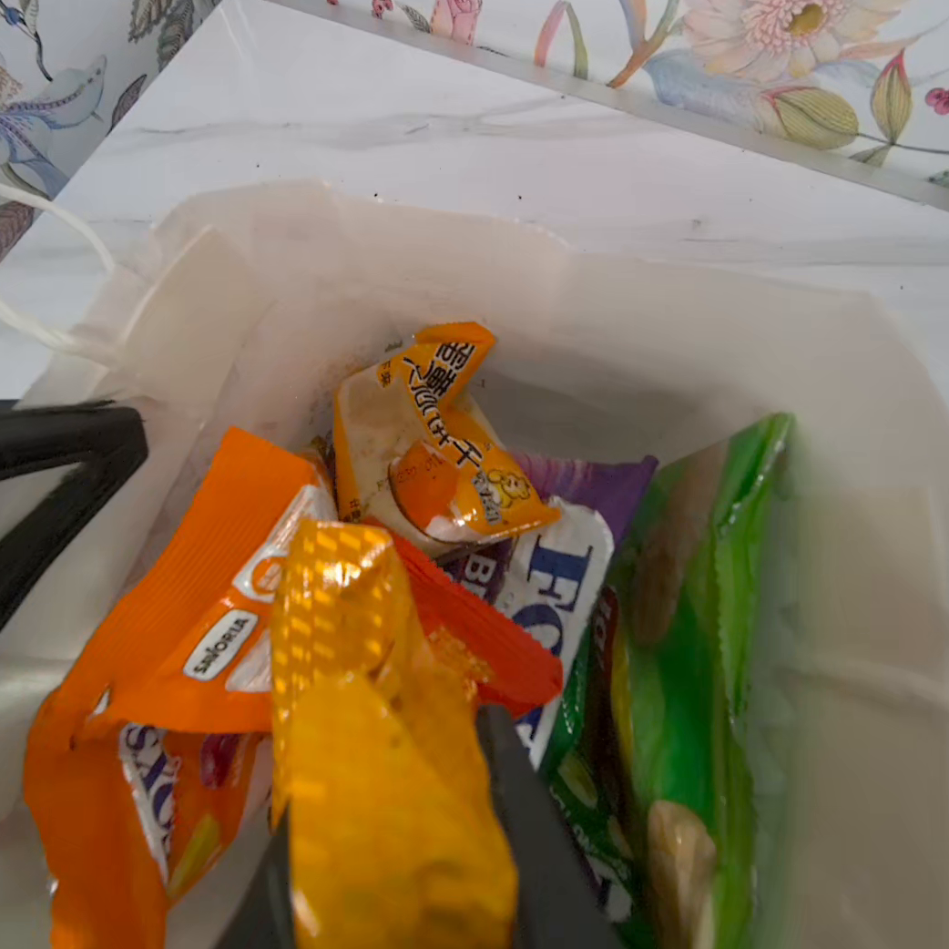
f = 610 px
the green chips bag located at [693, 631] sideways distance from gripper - right by 0.080 m
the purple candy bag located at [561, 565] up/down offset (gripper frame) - down by 0.037 m
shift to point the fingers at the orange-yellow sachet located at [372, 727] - left by 0.004 m / up by 0.023 m
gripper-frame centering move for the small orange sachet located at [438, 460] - right by 0.012 m / down by 0.022 m
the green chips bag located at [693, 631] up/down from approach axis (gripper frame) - down by 0.044 m
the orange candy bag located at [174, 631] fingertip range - 0.065 m
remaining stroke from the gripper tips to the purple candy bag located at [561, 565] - 0.078 m
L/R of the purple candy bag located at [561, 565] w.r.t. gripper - right
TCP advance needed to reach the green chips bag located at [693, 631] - 0.061 m
